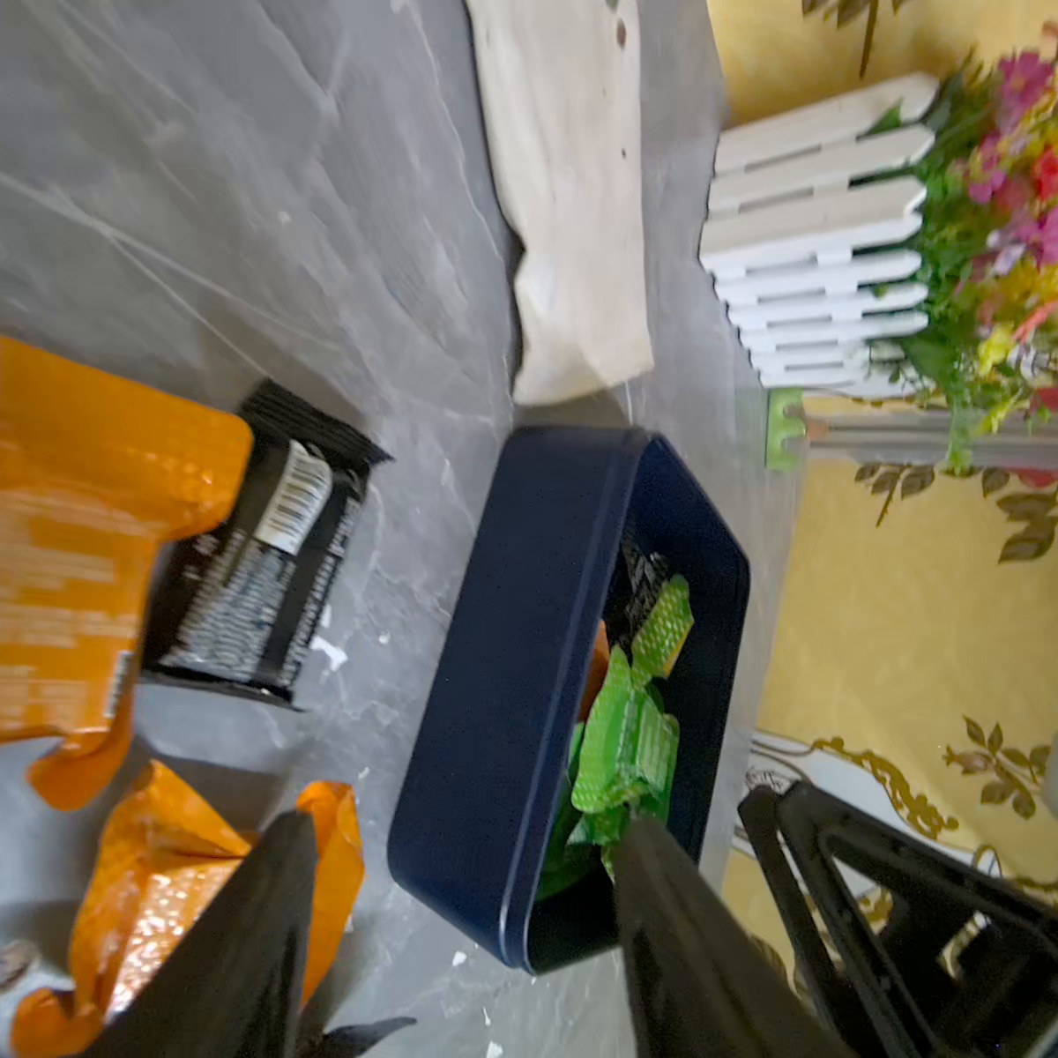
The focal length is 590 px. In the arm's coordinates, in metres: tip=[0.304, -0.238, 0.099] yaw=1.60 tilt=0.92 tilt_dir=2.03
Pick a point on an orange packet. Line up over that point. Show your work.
Orange packet: at (84, 468)
Going straight down, the gripper lands at: (204, 700)
Offset right in the image ≈ -0.022 m
Offset up in the image ≈ 0.056 m
Image right, in the arm's axes = (cos(yaw), sin(yaw)) = (cos(1.60), sin(1.60)) = (-0.029, 1.000)
Image up, in the arm's axes = (-sin(yaw), cos(yaw)) = (-1.000, -0.029)
Move = offset right × image right + offset up × image up = -0.022 × (-0.029, 1.000) + 0.056 × (-1.000, -0.029) = (-0.055, -0.024) m
Target = tip + move = (0.304, -0.238) + (-0.055, -0.024) = (0.249, -0.262) m
Length of the move = √((-0.055)² + (-0.024)²) = 0.060 m
Lined up before moving (within 0.02 m)? 0.060 ≥ 0.02, so no
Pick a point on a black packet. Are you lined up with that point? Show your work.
Black packet: at (249, 578)
Going straight down, the gripper lands at: (204, 700)
Offset right in the image ≈ 0.011 m
Offset up in the image ≈ 0.029 m
Image right, in the arm's axes = (cos(yaw), sin(yaw)) = (cos(1.60), sin(1.60)) = (-0.029, 1.000)
Image up, in the arm's axes = (-sin(yaw), cos(yaw)) = (-1.000, -0.029)
Move = offset right × image right + offset up × image up = 0.011 × (-0.029, 1.000) + 0.029 × (-1.000, -0.029) = (-0.029, 0.010) m
Target = tip + move = (0.304, -0.238) + (-0.029, 0.010) = (0.275, -0.228) m
Length of the move = √((-0.029)² + 0.010²) = 0.031 m
Lined up (within 0.02 m)? 0.031 ≥ 0.02, so no
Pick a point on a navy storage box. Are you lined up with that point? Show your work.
Navy storage box: at (571, 479)
Going straight down, the gripper lands at: (204, 700)
Offset right in the image ≈ 0.128 m
Offset up in the image ≈ 0.046 m
Image right, in the arm's axes = (cos(yaw), sin(yaw)) = (cos(1.60), sin(1.60)) = (-0.029, 1.000)
Image up, in the arm's axes = (-sin(yaw), cos(yaw)) = (-1.000, -0.029)
Move = offset right × image right + offset up × image up = 0.128 × (-0.029, 1.000) + 0.046 × (-1.000, -0.029) = (-0.050, 0.127) m
Target = tip + move = (0.304, -0.238) + (-0.050, 0.127) = (0.254, -0.111) m
Length of the move = √((-0.050)² + 0.127²) = 0.136 m
Lined up (within 0.02 m)? 0.136 ≥ 0.02, so no
